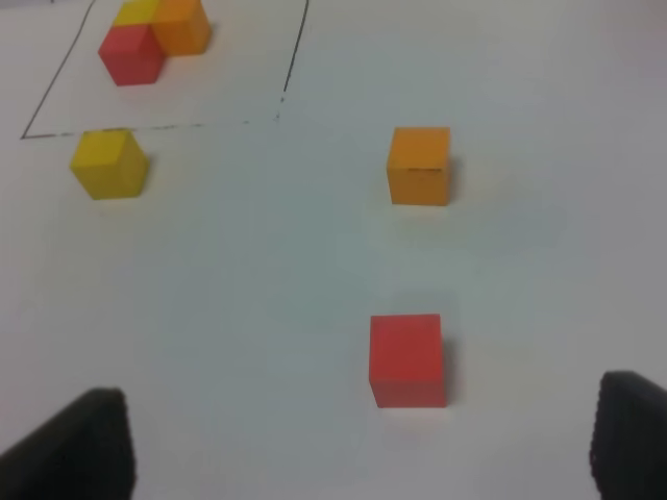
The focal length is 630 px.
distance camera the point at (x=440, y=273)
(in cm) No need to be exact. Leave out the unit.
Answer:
43
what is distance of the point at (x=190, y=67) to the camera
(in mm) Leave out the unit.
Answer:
632
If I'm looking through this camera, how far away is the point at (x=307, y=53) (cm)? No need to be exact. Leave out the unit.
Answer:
61
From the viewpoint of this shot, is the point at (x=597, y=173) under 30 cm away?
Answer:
no
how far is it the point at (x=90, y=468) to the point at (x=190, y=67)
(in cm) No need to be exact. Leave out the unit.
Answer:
58
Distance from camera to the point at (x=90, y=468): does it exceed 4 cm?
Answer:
yes
